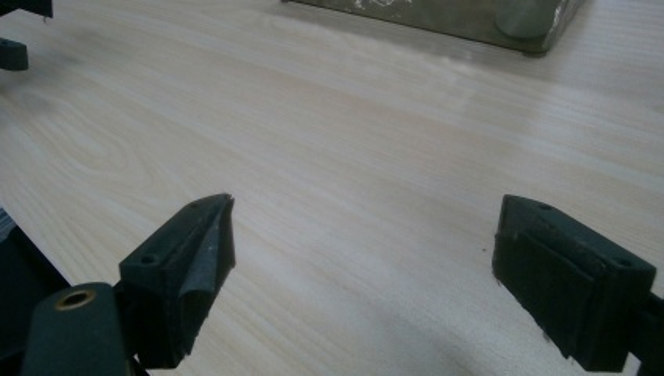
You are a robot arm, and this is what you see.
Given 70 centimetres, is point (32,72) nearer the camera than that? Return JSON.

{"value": true}

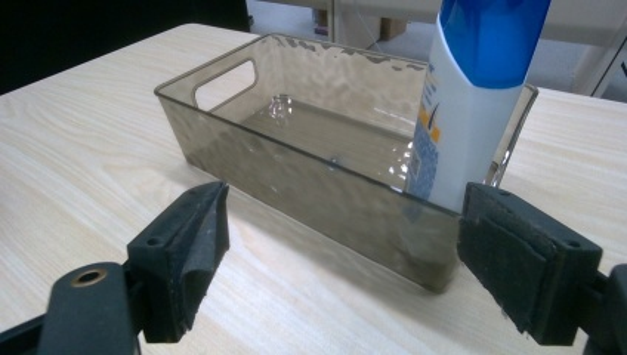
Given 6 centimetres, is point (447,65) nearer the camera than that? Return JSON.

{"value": false}

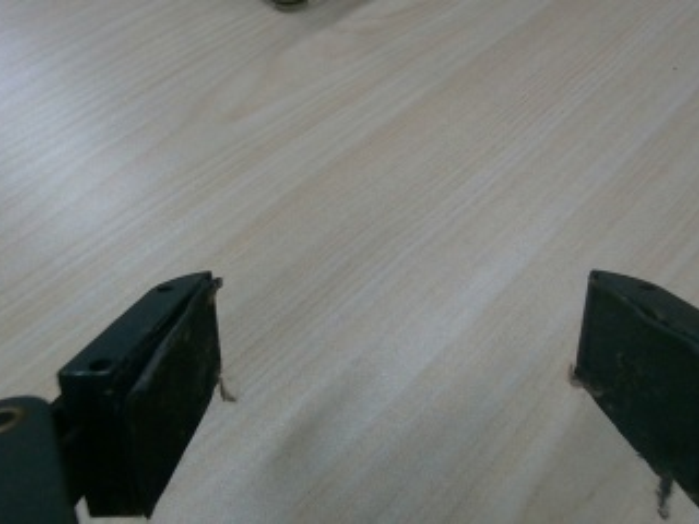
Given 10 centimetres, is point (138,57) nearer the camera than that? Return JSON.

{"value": false}

